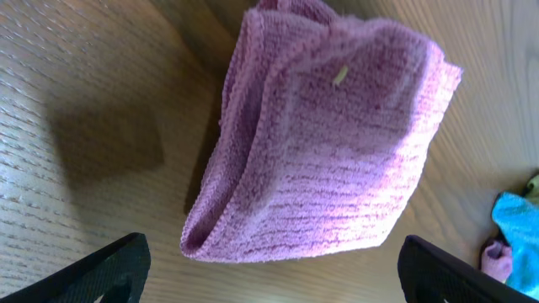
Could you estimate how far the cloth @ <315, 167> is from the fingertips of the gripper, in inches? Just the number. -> 1.6
